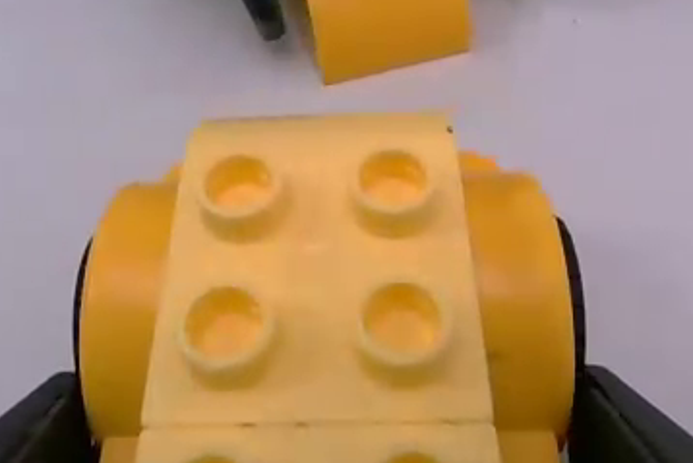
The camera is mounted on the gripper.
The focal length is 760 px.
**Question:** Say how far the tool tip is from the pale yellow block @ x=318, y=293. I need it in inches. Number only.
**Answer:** 1.1

